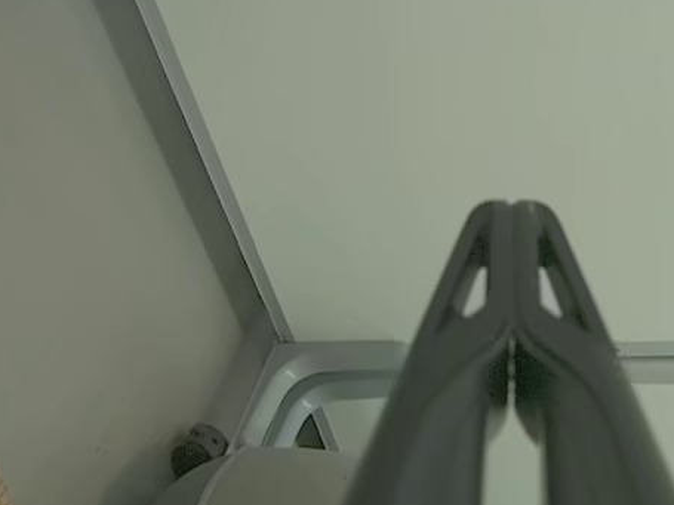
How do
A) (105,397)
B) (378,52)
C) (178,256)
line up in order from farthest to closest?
(178,256) → (105,397) → (378,52)

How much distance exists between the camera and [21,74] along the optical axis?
2.250 ft

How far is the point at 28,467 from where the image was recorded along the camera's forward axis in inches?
27.68

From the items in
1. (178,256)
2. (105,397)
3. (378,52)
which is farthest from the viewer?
(178,256)

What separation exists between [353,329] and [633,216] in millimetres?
395

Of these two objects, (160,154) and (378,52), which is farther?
(160,154)

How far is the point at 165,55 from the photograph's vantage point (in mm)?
759

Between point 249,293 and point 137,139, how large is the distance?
30.9 centimetres

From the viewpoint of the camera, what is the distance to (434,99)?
0.705 metres

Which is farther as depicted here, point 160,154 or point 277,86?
point 160,154

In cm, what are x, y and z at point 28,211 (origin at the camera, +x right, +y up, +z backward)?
(-26.4, 3.9, -69.6)

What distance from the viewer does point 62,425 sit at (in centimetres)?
74.0

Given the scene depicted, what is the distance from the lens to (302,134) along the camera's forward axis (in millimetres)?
777

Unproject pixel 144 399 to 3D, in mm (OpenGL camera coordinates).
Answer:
(-201, -156, -854)

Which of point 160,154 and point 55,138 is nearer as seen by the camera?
point 55,138

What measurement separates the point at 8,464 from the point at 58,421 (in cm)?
6.4

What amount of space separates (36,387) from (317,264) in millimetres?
323

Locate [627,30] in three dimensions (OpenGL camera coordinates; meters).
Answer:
(0.258, 0.199, -0.601)

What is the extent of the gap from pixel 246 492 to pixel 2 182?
35.5 centimetres

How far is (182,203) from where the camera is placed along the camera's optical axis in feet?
3.001

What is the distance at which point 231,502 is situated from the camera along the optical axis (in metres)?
0.736

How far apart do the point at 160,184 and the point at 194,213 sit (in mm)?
75

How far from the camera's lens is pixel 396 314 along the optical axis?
92.3 cm
